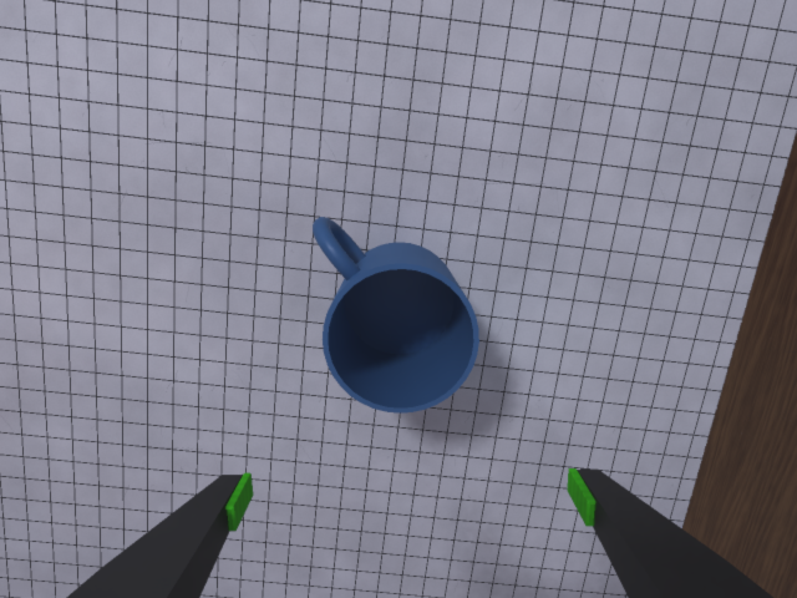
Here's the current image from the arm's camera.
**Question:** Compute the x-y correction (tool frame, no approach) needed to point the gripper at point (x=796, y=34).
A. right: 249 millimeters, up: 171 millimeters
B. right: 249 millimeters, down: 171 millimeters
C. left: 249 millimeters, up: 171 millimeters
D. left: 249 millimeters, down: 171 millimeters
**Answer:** A. right: 249 millimeters, up: 171 millimeters

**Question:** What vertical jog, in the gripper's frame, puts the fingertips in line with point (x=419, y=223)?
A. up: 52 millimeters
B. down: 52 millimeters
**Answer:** A. up: 52 millimeters

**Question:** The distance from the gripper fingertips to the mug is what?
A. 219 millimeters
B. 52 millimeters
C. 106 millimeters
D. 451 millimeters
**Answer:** A. 219 millimeters

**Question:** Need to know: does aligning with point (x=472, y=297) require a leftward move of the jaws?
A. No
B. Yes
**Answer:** A. No

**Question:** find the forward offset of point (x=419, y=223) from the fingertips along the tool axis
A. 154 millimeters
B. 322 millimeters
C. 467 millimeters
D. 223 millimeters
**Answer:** D. 223 millimeters

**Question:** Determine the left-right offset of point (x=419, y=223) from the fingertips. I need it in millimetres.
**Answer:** right: 9 millimeters

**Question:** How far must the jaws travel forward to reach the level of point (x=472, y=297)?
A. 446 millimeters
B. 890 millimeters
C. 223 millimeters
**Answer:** C. 223 millimeters

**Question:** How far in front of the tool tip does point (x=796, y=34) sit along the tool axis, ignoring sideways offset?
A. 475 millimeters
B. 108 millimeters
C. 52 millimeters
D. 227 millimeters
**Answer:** D. 227 millimeters

